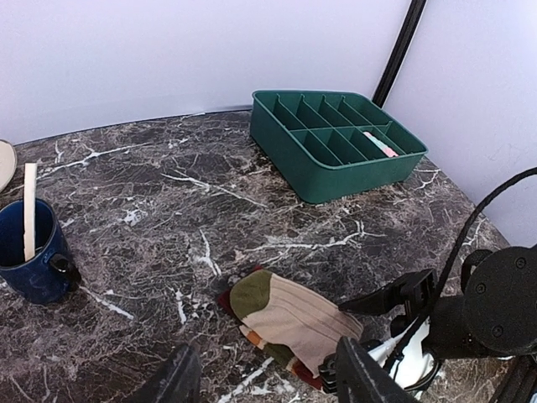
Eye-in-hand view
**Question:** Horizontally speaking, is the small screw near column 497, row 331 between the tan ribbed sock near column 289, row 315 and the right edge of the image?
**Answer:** yes

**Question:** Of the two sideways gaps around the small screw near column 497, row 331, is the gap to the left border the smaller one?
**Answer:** no

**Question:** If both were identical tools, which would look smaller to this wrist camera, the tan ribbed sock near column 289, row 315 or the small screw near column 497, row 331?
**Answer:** the tan ribbed sock

